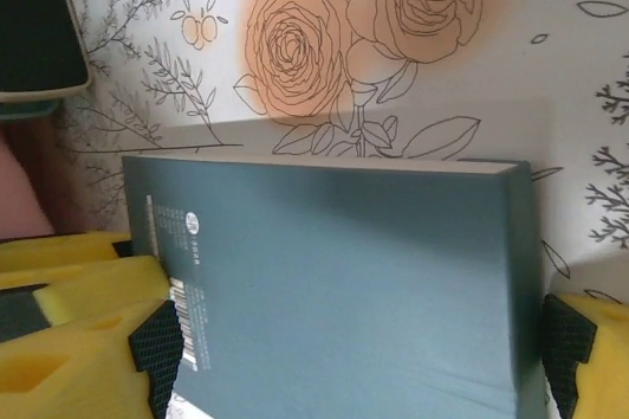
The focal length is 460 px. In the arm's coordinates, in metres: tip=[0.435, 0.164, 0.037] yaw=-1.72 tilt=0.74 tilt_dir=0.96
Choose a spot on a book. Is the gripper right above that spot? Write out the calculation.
Book: pixel (349, 291)
Spot straight below the gripper: (380, 306)
Gap right in the image ≈ -0.008 m
Gap up in the image ≈ 0.001 m
Image right, in the arm's axes = (cos(yaw), sin(yaw)) = (cos(-1.72), sin(-1.72)) = (-0.149, -0.989)
Image up, in the arm's axes = (-sin(yaw), cos(yaw)) = (0.989, -0.149)
Move = gap right · image right + gap up · image up = -0.008 · (-0.149, -0.989) + 0.001 · (0.989, -0.149) = (0.002, 0.008) m
Goal = tip + move = (0.435, 0.164) + (0.002, 0.008) = (0.437, 0.172) m
Distance to move = √(0.002² + 0.008²) = 0.008 m
Lined up (within 0.02 m)? 0.008 < 0.02, so yes
